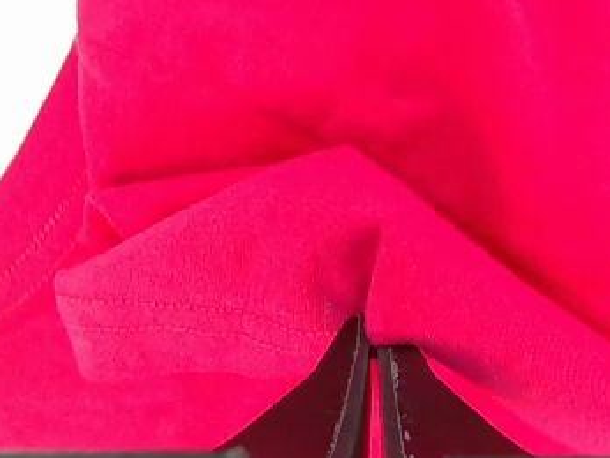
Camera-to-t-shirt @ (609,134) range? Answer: Approximately 6.7 in.
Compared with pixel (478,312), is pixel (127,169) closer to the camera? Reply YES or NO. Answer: NO
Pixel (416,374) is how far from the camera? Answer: Roughly 4.1 in from the viewpoint.
